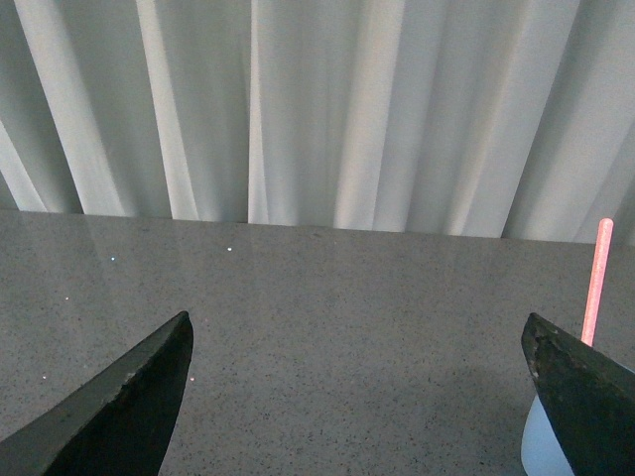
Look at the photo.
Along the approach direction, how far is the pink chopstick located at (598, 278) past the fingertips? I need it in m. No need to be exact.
0.14 m
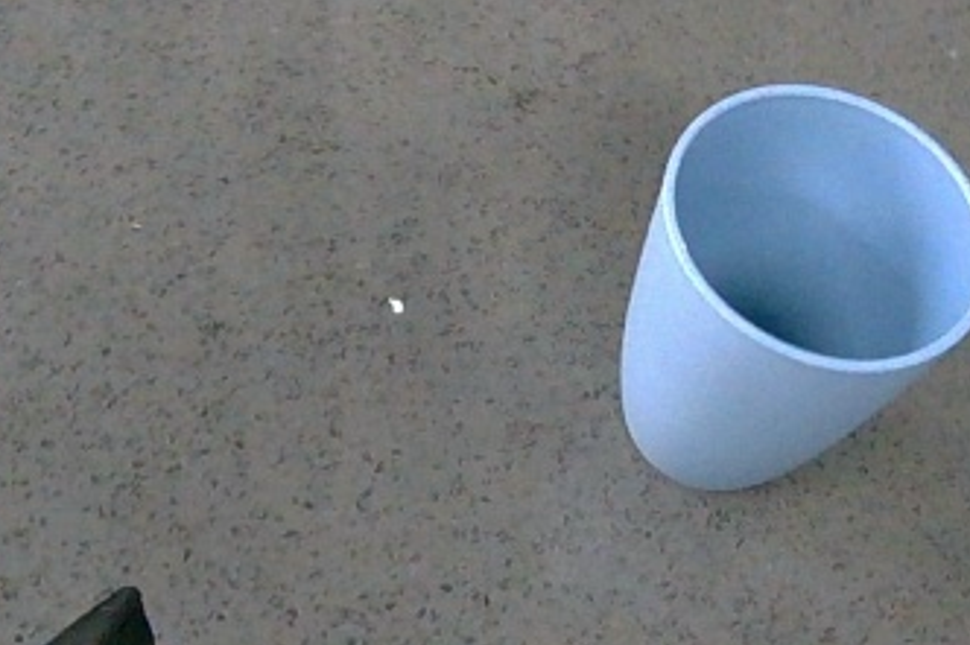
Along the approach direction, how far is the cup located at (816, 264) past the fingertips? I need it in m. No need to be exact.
0.22 m
